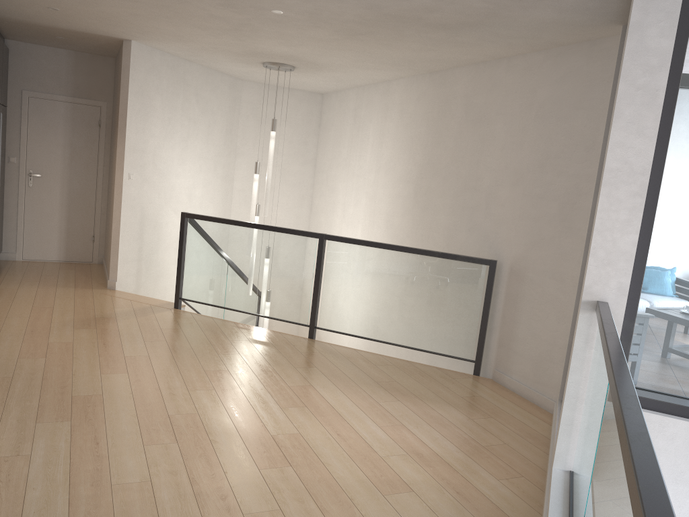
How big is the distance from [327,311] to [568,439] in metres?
2.89

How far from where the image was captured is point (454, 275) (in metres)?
5.11

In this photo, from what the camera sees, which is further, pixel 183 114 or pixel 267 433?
pixel 183 114

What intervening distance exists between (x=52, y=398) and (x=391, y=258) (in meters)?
2.88

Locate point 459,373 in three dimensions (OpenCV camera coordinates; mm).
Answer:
(989, 983, 5114)

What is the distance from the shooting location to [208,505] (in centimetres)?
274

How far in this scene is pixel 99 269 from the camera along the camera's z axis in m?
7.67

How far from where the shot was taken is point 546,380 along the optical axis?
4491mm

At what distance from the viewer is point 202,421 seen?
3.60 m

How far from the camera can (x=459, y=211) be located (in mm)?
5598

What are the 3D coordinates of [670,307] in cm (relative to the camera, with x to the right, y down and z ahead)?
(162, 24, 296)

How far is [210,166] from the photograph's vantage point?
7.98 m

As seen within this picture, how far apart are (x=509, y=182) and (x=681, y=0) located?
2351 mm

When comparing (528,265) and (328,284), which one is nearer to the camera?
(528,265)

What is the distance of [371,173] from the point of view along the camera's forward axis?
7.32m

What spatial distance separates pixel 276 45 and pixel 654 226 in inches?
156

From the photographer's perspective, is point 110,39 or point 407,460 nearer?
point 407,460

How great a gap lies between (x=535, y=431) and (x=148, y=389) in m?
2.62

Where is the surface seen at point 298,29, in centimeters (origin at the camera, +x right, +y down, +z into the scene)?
(-38, -190, 495)

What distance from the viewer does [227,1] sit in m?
4.32

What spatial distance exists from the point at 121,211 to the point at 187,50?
190 cm

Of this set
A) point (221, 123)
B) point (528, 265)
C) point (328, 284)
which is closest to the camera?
point (528, 265)

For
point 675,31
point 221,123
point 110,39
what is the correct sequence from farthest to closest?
point 221,123, point 110,39, point 675,31
